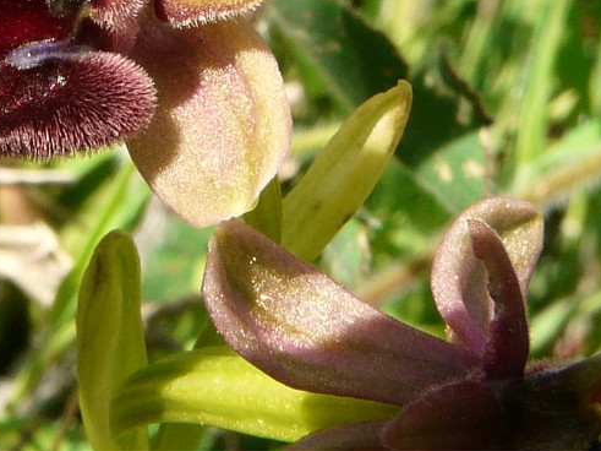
> Please verify whether the lens is less than 0.04 m from the orchid flower at pixel (109, 25). Reply YES or NO.
NO
> The green leaf at pixel (231, 398) — depth (m)?
The camera depth at the green leaf at pixel (231, 398) is 0.087 m.
> Need depth of the spot at (477, 324) from the camera. Report lengths in m.
Measured from the camera, the spot at (477, 324) is 0.085 m away.
> What's the 3D distance the spot at (260, 294) to the orchid flower at pixel (109, 25) (m)?
The 3D distance between the spot at (260, 294) and the orchid flower at pixel (109, 25) comes to 0.015 m.
> What's the depth to the spot at (213, 177) (m)?
From the viewpoint of this photo, the spot at (213, 177) is 0.086 m away.
